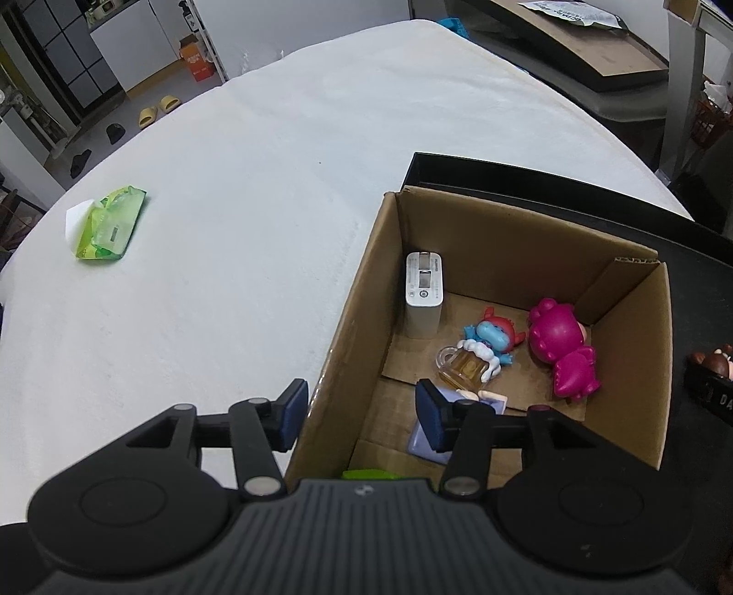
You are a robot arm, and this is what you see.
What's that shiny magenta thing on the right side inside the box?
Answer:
A toy figure
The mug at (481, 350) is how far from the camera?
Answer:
About 18.6 cm
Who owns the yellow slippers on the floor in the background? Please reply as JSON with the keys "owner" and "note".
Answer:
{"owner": null, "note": "The photo doesn't show who the slippers belong to, so I can't tell."}
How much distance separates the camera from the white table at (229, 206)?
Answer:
About 32.2 cm
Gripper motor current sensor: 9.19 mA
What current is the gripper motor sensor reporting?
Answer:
9.19 mA
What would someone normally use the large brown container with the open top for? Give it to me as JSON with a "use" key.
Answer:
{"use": "holding, storing or shipping items"}
